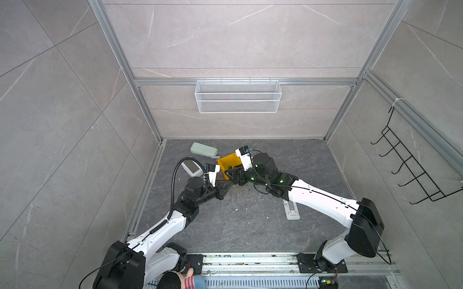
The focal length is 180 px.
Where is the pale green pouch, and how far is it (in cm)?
(205, 150), 113.1 cm
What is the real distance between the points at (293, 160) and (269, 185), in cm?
58.8
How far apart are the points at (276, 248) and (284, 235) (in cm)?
7.2
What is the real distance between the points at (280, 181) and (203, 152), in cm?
65.2
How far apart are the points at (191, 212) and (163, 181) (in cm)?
49.0
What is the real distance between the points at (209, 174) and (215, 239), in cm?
33.3
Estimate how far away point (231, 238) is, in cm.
82.1
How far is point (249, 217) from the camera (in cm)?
88.4
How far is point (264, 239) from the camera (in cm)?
81.8
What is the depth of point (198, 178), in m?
0.65
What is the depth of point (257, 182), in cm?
64.7
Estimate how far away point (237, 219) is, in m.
0.88
